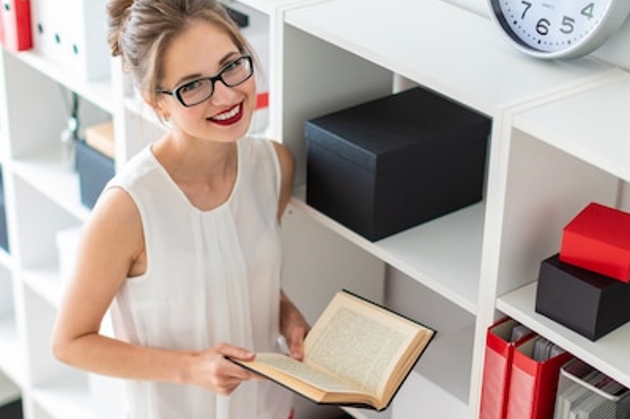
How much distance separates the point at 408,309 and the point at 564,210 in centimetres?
70

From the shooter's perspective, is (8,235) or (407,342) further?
(8,235)

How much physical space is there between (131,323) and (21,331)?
1164mm

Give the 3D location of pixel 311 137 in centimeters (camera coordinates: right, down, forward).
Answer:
(-1, -12, 228)

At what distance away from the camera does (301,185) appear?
2409 millimetres

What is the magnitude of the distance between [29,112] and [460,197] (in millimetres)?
1278

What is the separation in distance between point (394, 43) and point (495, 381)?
57 centimetres

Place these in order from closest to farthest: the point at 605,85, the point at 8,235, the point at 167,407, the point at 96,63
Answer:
the point at 605,85
the point at 167,407
the point at 96,63
the point at 8,235

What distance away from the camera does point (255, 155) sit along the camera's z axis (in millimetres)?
2285

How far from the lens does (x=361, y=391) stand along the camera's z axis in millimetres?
2121

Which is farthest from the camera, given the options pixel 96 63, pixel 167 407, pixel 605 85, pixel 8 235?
pixel 8 235

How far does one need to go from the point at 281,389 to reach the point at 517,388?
0.60 meters

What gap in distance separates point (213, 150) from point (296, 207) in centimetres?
23

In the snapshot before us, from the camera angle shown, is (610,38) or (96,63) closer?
(610,38)

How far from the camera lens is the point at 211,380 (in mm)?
2183

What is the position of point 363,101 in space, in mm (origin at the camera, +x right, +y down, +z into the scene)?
(90, -201, 2436)

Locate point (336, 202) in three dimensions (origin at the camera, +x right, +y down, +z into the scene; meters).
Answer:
(0.04, -0.01, 2.26)

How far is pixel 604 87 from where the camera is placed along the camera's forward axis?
1.99 meters

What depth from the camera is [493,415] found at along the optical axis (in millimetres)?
2081

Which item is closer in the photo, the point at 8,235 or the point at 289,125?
the point at 289,125

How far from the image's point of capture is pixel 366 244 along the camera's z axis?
2221mm

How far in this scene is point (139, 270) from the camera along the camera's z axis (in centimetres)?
221

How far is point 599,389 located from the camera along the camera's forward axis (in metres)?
1.93
